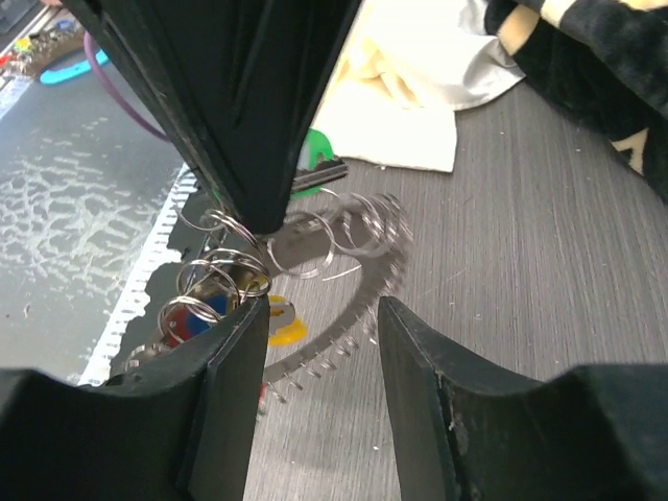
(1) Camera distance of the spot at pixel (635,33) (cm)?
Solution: 29.6 centimetres
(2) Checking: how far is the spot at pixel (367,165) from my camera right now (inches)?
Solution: 17.0 inches
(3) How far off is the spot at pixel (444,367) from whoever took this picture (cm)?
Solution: 8.1 centimetres
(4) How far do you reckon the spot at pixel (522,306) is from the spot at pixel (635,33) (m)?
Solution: 0.216 metres
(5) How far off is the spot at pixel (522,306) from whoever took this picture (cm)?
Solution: 32.7 centimetres
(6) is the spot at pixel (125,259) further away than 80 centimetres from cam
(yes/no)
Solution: No
